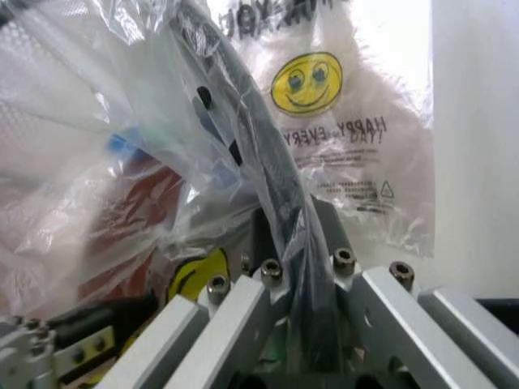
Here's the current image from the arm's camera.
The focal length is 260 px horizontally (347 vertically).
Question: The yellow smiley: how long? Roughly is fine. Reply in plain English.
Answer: Around 101 mm long.

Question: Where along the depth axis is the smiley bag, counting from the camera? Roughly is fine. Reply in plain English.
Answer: About 347 mm.

